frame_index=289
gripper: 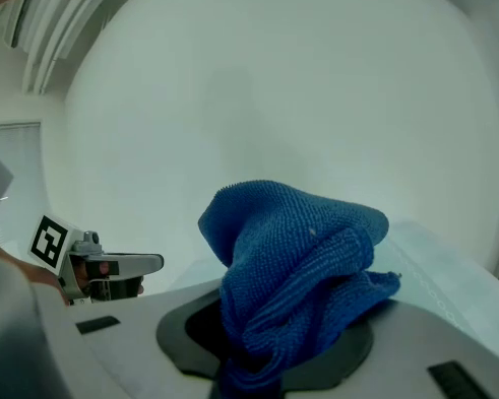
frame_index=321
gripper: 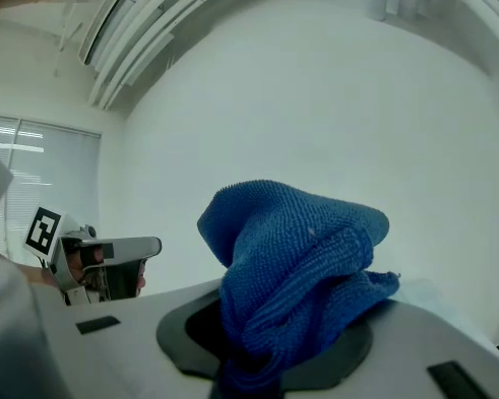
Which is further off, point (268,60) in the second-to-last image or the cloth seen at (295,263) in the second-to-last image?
Point (268,60) in the second-to-last image
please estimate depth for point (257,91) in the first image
About 40.9 centimetres
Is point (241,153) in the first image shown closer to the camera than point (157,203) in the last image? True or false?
True
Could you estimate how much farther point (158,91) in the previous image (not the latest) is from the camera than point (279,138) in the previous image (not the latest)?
About 9.5 centimetres
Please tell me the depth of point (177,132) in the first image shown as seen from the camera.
About 53.9 centimetres
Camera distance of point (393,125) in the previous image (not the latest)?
About 30.0 centimetres
